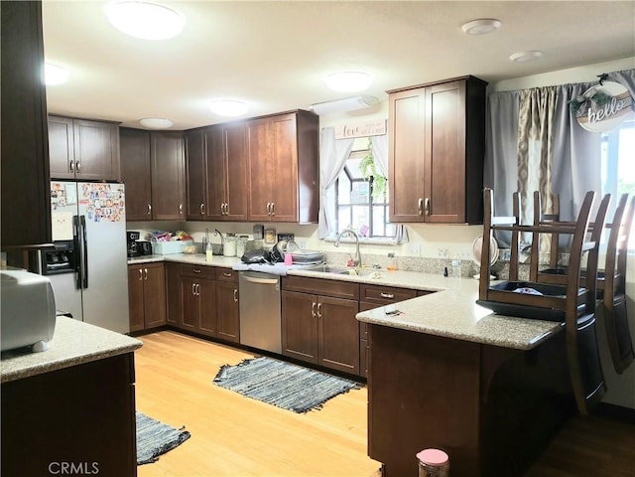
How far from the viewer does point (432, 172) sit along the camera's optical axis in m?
3.66

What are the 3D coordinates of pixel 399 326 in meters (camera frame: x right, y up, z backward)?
(0.38, -0.41, -2.23)

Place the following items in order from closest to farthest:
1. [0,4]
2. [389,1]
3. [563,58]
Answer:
[0,4] → [389,1] → [563,58]

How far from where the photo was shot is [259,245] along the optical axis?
17.6 ft

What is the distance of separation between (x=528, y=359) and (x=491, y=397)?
0.91 feet

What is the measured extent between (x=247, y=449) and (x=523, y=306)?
69.1 inches

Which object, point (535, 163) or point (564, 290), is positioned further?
point (535, 163)

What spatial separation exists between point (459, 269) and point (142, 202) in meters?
3.70

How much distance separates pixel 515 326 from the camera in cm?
213

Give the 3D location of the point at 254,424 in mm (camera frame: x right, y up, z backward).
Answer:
(-413, -1220, -3133)

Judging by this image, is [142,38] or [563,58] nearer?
[142,38]

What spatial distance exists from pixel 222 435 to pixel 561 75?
3310 millimetres

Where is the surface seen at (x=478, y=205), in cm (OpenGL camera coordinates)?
(123, 25, -366)

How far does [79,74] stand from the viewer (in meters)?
3.31

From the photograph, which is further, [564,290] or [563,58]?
[563,58]

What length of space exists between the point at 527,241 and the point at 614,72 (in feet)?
4.03

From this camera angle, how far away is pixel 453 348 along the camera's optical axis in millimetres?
2176

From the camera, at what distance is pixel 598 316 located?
10.4ft

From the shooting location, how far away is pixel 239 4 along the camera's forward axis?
2213 millimetres

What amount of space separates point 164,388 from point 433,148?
2.80m

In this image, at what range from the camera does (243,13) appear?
91.0 inches

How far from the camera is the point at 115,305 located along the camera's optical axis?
4.99 m

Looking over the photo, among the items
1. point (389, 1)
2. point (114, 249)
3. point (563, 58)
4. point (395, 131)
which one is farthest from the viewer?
point (114, 249)
